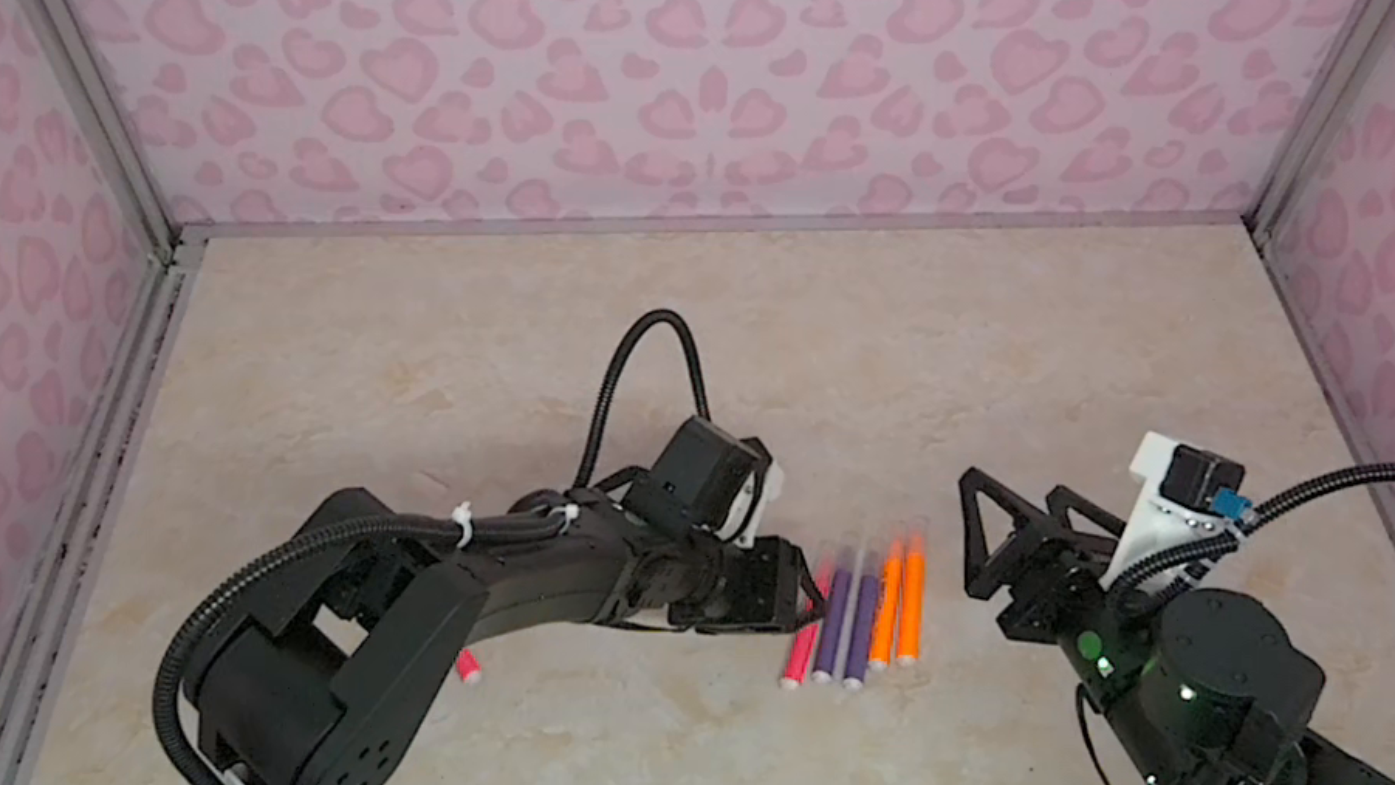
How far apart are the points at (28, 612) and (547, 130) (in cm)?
64.6
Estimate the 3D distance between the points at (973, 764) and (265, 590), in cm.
58.3
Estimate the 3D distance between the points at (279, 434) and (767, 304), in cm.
48.5
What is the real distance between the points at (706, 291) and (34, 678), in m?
0.685
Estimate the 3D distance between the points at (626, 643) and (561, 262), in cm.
42.9
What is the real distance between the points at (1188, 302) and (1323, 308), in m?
0.144
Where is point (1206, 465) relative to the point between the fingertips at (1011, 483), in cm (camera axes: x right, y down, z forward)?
6.5, -2.7, -12.5
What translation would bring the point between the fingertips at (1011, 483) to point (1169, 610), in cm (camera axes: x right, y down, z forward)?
1.9, 3.6, -18.3
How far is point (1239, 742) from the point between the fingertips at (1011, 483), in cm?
22.0
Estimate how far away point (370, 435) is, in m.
1.069
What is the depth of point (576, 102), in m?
1.142
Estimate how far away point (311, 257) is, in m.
1.221
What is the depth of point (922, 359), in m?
1.122
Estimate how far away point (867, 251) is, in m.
1.210
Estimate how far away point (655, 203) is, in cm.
124.9
